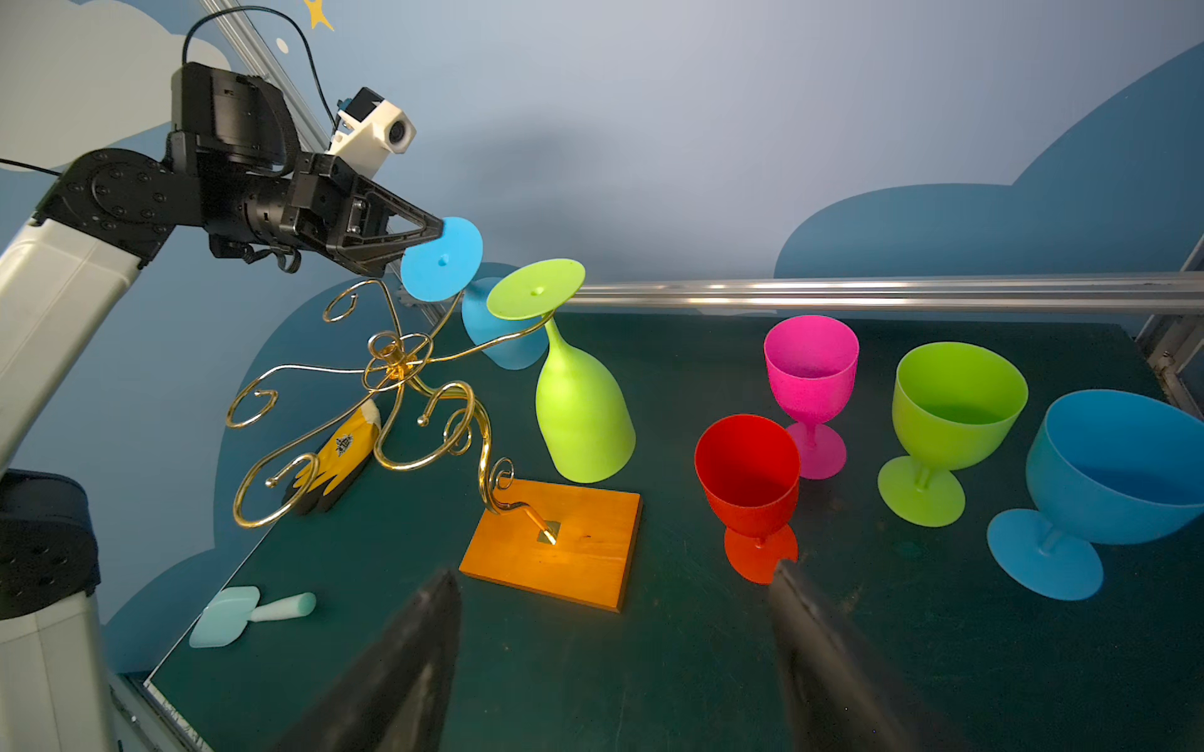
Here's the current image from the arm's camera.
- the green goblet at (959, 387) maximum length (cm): 18.2
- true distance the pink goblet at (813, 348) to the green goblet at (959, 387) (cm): 12.5
